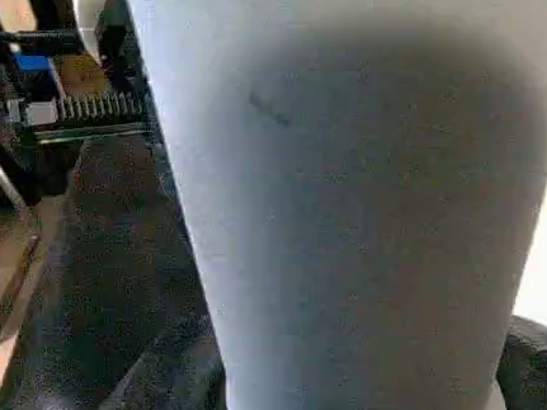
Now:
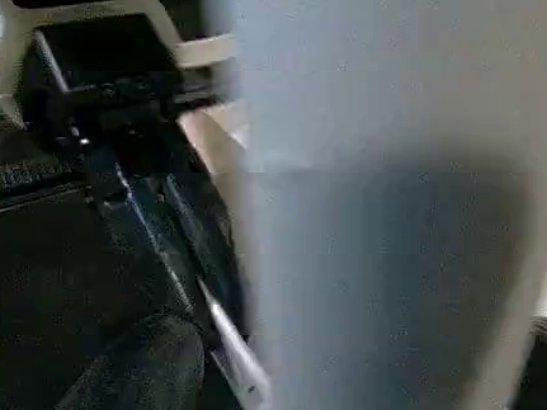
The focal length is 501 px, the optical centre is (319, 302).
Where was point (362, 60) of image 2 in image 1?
out of view
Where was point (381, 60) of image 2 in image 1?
out of view
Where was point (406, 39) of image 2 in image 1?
out of view
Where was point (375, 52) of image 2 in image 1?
out of view
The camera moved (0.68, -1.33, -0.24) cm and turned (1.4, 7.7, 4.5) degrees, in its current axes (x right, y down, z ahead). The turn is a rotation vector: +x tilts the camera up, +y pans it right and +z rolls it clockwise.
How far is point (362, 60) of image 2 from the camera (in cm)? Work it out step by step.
In image 1: out of view, so can't triangulate
Depth ≈ 4.7 cm
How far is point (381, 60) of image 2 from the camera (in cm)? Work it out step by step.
In image 1: out of view, so can't triangulate
Depth ≈ 4.7 cm
